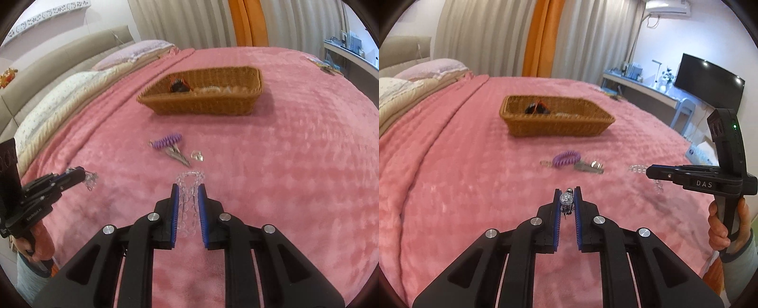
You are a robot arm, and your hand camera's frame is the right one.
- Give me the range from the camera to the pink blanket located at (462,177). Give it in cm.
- It's roughly 18.8 centimeters from the lens.
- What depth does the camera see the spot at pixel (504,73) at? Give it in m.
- Roughly 1.569 meters.
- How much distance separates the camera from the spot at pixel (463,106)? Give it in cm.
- 42.6 centimeters, roughly.
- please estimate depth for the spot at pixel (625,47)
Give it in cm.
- I'd estimate 185.1 centimeters.
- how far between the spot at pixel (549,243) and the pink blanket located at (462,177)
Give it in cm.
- Just about 20.4 centimeters.
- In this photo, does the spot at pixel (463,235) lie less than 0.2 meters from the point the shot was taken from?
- Yes.
